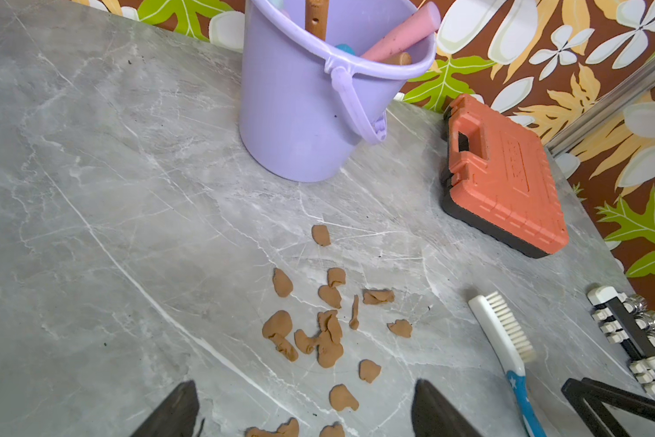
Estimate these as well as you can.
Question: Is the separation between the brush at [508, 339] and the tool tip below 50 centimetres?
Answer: Yes.

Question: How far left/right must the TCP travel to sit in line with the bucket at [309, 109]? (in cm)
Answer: Right by 0.6 centimetres.

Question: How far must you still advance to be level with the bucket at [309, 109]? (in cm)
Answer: 24.0 centimetres.

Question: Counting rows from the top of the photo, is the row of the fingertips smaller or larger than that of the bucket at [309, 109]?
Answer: Larger.

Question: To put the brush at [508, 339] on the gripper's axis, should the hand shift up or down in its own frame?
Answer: Down.

